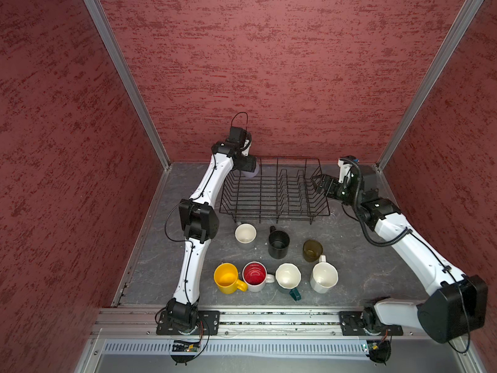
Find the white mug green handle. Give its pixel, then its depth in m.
(288, 275), 0.825 m
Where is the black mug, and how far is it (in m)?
(278, 241), 0.913 m
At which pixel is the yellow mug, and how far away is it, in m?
(226, 275), 0.840 m
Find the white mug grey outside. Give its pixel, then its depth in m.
(244, 232), 0.909 m
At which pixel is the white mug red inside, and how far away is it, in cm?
(255, 274), 85.6 cm
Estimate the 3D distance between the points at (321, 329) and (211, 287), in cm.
40.7
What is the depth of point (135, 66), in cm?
87.7
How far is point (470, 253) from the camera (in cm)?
73.8
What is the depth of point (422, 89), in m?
0.925
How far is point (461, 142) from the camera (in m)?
0.775
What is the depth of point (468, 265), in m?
0.743
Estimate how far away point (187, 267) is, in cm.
65.0
